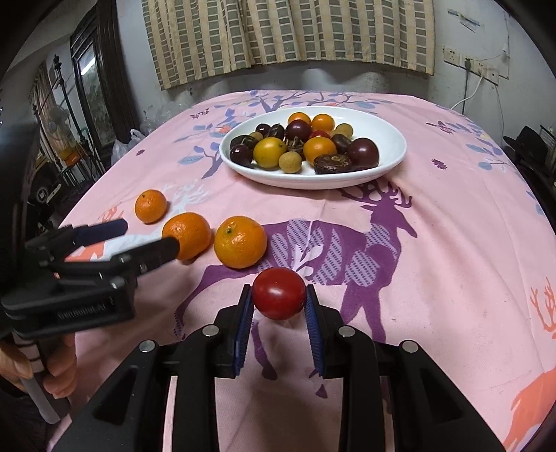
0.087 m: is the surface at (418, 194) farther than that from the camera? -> yes
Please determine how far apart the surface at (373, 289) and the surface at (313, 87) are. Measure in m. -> 1.031 m
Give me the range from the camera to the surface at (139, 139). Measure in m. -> 0.960 m
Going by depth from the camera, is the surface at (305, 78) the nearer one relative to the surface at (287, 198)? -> no
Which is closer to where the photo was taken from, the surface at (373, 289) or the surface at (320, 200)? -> the surface at (373, 289)
